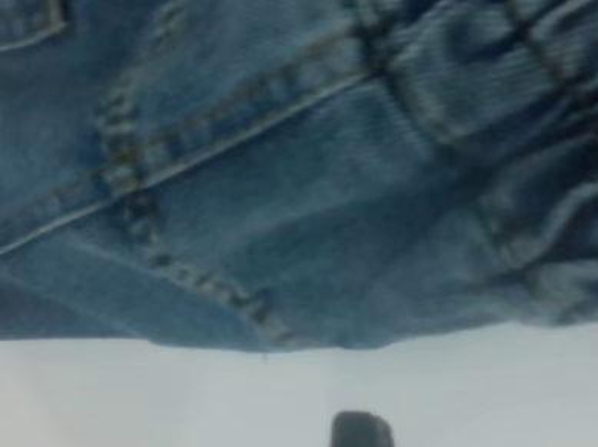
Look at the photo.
### Is the spot at pixel (x=454, y=109) less than 300 millimetres from the camera? Reply YES or NO.
YES

### What distance separates the spot at pixel (x=500, y=369) from the camera? No need to be exact.
206 millimetres

### Of the spot at pixel (x=524, y=208) and the spot at pixel (x=82, y=347), is the latter farther from the camera? Reply YES or NO.
YES

### Looking at this photo, what's the depth of the spot at pixel (x=472, y=314)? No need to be exact.
170 millimetres

### Please give distance of the spot at pixel (x=472, y=314) from the spot at pixel (x=82, y=347). No need to be exact.
171 millimetres

